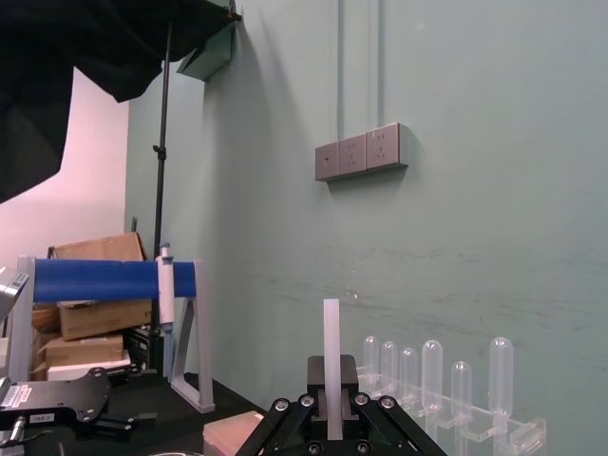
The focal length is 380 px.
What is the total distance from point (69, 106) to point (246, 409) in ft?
3.611

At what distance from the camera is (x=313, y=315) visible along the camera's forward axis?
1.010 meters

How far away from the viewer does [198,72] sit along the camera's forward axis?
1556mm

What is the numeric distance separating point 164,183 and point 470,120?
1.637 m

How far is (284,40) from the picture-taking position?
3.832 feet

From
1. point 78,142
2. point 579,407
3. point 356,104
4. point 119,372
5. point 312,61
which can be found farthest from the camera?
point 78,142

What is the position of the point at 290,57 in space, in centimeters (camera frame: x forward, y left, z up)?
(113.7, 5.4, 54.0)

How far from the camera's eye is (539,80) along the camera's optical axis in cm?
60.5

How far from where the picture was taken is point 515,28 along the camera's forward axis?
63.6 cm

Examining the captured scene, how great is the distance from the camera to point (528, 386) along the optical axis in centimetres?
59.6

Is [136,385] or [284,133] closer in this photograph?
[136,385]

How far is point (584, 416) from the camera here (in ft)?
1.759

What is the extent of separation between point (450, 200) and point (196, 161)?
1231 millimetres

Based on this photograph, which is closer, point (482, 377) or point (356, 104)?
point (482, 377)

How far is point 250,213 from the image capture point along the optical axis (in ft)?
4.193

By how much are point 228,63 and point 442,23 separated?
94.8 centimetres

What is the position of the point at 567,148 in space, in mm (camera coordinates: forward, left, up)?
(570, -400, 132)

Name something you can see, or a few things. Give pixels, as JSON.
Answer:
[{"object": "stirring rod", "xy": [332, 361]}]
